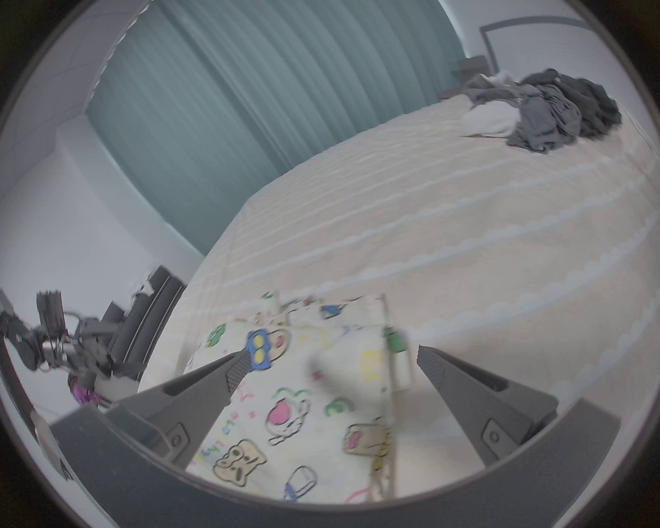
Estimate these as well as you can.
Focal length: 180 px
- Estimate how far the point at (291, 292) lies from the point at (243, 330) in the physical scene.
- 10 cm
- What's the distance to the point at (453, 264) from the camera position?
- 16 cm
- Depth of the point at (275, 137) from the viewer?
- 117 cm
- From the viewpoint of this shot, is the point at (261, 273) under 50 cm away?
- Yes
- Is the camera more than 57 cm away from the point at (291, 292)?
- No
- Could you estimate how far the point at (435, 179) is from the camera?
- 26 cm
